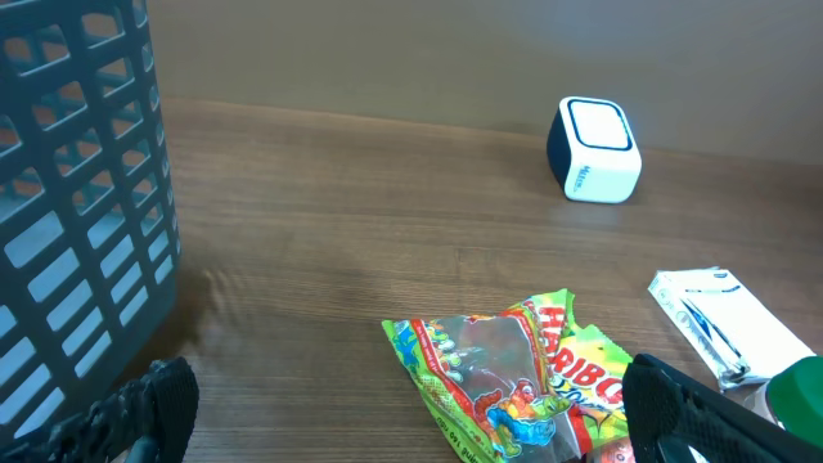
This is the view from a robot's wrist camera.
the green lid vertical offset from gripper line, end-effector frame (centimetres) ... 11.9 down
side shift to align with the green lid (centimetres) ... 22.9 right
